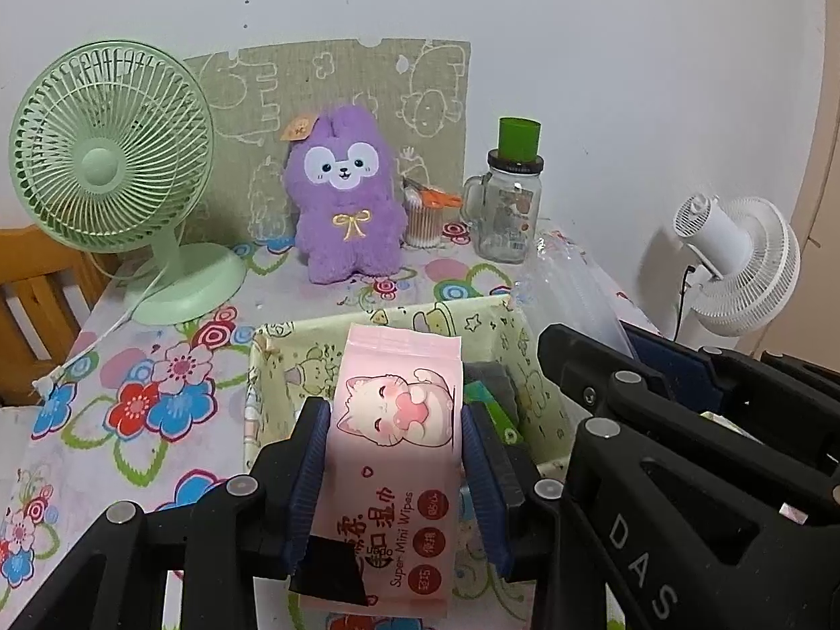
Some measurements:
(1) If I poke the right side of the green cap at (519, 134), as seen in the image, does it move closer to the purple plush toy?
Solution: Yes.
(2) If the wrist camera rolled 180 degrees about its lens axis, on which side of the mint-green desk fan would the green cap at (519, 134) appear, left or right?
Solution: Left.
(3) If the frame were rotated by one half-turn, where would the mint-green desk fan sit relative to the purple plush toy, right or left?
Solution: Right.
